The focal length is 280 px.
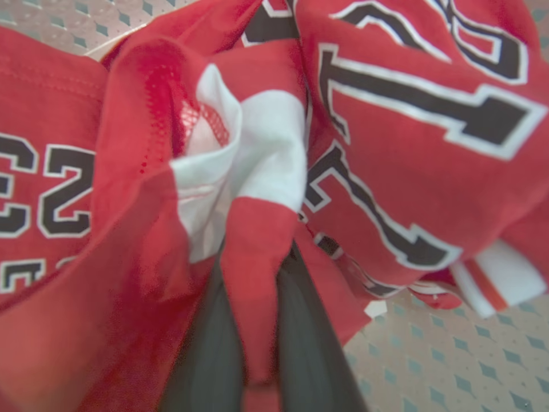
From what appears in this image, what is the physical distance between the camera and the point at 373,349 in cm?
14.7

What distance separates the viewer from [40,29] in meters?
0.108

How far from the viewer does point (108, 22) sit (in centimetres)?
12.4

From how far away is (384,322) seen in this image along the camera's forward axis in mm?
158

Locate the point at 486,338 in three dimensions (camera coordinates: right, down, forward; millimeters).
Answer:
(99, 62, 130)

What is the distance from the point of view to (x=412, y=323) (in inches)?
5.99

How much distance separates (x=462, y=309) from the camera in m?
0.145

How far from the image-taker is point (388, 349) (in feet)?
0.473

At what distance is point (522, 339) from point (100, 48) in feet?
0.802

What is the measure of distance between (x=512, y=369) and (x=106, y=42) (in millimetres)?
241

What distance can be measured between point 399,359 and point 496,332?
0.046 meters

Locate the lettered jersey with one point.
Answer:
(417, 143)

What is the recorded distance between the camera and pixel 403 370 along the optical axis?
0.133 meters

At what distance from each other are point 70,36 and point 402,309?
0.721 feet

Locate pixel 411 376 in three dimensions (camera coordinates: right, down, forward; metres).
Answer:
(0.063, 0.079, 0.129)
